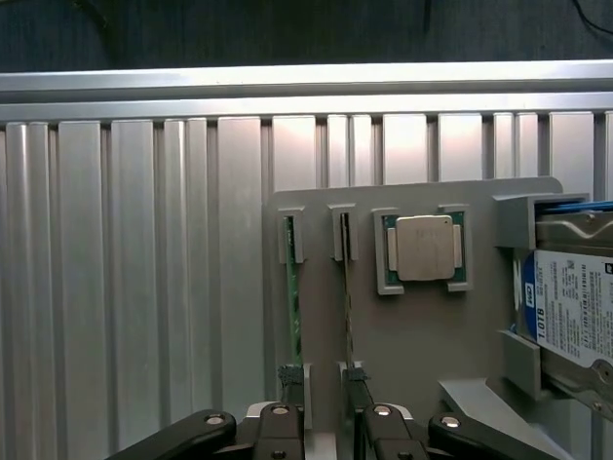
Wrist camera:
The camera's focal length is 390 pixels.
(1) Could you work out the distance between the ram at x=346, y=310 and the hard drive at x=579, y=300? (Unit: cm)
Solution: Around 13.5 cm, point to point.
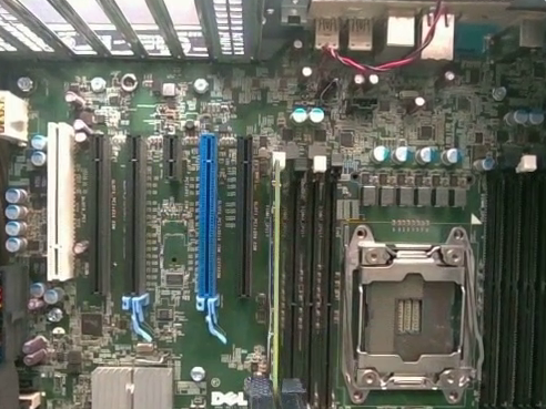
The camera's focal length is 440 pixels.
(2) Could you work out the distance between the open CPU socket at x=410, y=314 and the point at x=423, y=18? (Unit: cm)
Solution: Around 16.0 cm, point to point.
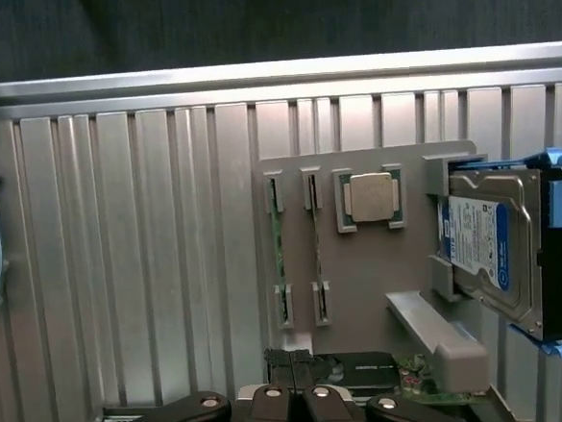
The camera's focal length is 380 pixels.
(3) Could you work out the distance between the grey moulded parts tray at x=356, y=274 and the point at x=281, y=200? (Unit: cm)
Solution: Around 10.6 cm, point to point.
